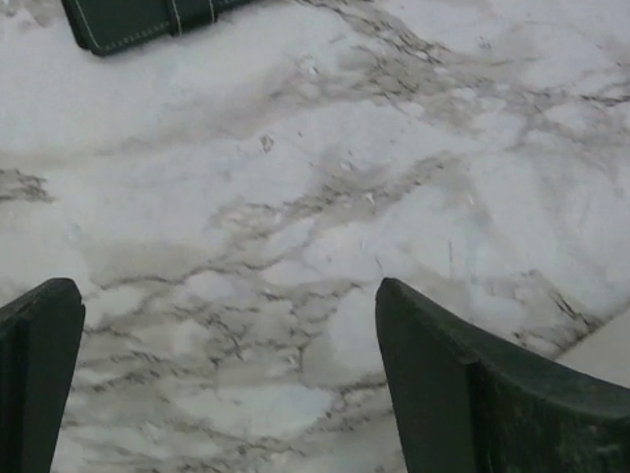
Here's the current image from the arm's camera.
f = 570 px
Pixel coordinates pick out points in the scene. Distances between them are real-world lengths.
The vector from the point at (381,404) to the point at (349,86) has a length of 15.8cm.
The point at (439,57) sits 30.0cm from the camera.
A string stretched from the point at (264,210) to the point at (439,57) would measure 12.2cm.
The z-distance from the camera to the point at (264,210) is 27.3cm.
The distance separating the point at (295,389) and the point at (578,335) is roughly 15.4cm.
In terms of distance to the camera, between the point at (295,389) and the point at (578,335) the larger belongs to the point at (578,335).
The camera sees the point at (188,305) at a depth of 26.2cm.
